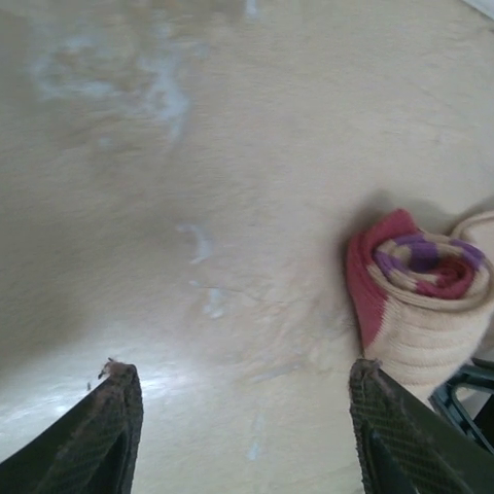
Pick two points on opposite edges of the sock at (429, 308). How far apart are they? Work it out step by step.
Physical size ~ 6.9 cm
Edges: (348, 247), (477, 345)
Apparent size = sqrt((477 - 348)**2 + (345 - 247)**2) = 162 px
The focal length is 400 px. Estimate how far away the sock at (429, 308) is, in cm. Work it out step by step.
Distance = focal length * physical size / apparent size = 400 * 6.9 / 162 = 17.0 cm
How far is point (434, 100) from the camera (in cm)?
18.9
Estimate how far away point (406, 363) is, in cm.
16.6
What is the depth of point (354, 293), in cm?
16.7
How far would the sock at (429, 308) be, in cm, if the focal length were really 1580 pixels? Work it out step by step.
Distance = focal length * physical size / apparent size = 1580 * 6.9 / 162 = 67.3 cm
